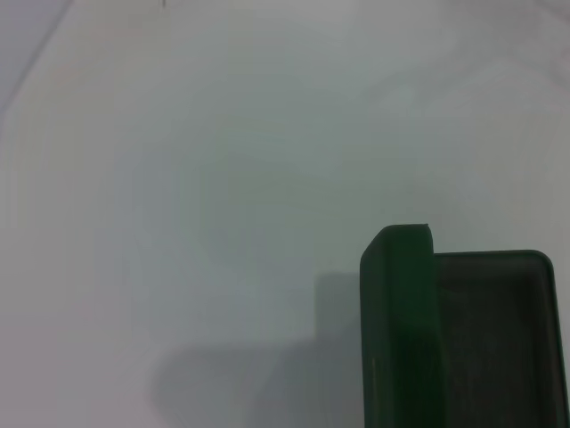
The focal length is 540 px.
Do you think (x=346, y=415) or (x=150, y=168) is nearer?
(x=346, y=415)

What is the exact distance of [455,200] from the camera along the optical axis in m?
0.29

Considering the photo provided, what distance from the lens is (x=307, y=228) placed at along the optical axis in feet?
1.01

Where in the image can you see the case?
(463,339)

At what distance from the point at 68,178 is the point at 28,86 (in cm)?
8.1

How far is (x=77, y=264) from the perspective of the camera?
33.5cm

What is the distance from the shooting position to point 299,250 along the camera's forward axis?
0.30m

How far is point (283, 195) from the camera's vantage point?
0.32 metres

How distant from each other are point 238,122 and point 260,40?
56 mm

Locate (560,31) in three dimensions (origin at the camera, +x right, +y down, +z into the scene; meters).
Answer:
(0.154, -0.102, 0.301)

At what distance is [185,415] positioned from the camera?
11.68 inches

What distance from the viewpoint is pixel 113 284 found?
0.33m

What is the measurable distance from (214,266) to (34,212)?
12.9 cm

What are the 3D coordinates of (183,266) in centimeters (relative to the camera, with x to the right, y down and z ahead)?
(-5.6, 2.9, 31.8)

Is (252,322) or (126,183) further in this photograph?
(126,183)

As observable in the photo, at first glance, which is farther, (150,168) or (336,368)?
(150,168)

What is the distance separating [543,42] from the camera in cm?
30.2

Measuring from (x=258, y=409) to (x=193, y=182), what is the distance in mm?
136
